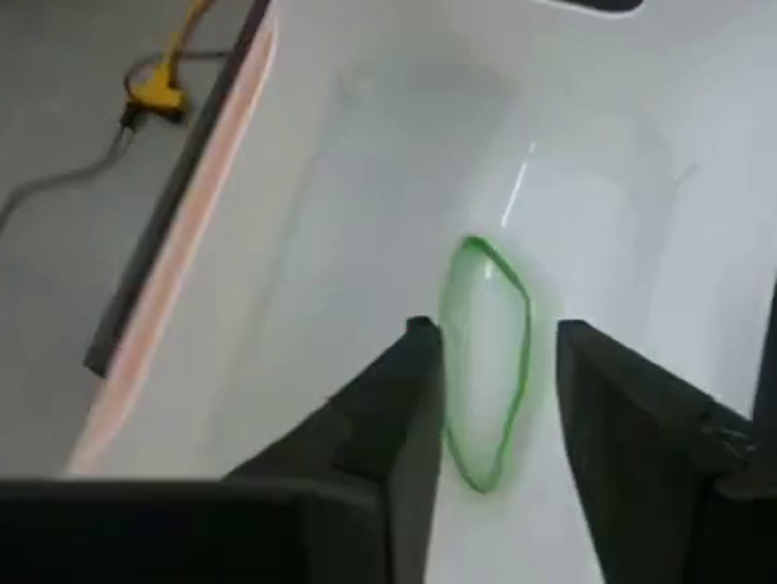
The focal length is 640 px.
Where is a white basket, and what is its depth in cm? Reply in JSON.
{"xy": [480, 109], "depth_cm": 21.8}
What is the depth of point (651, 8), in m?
0.17
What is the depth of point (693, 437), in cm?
6.6
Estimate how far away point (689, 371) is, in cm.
16.0
